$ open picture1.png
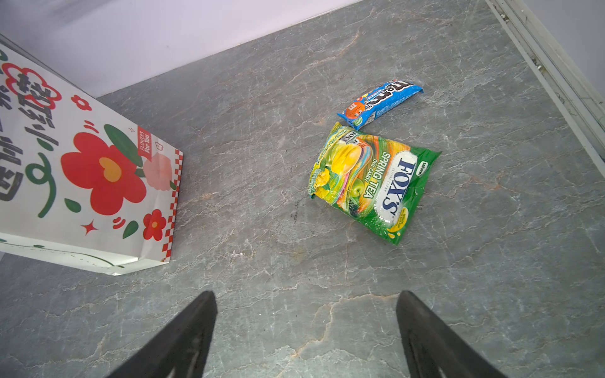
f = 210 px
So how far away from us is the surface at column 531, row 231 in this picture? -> I'd say 23 cm.
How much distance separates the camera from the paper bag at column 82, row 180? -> I'd say 26 cm.
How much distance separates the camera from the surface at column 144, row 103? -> Close to 59 cm.
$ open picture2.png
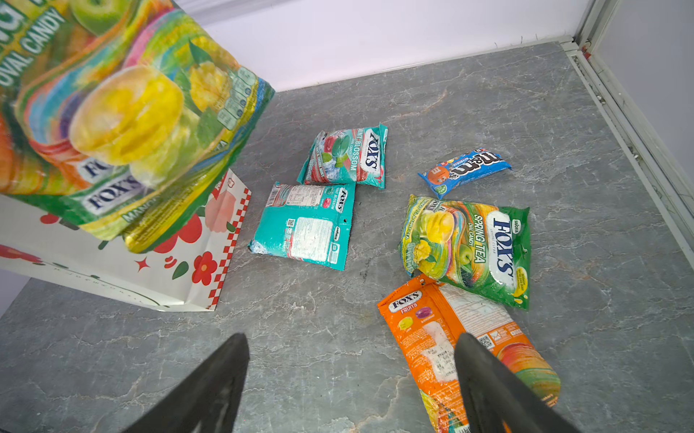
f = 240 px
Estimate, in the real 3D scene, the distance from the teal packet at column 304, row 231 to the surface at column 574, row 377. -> approx 34 cm
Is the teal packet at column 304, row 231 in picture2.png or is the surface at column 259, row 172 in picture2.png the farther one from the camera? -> The surface at column 259, row 172 in picture2.png is further.
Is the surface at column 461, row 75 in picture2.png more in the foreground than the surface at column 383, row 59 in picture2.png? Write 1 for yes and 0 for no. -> 1
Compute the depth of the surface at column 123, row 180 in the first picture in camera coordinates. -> Somewhere near 31 cm.
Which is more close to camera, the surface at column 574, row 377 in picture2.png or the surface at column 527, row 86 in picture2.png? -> The surface at column 574, row 377 in picture2.png, by the look of it.
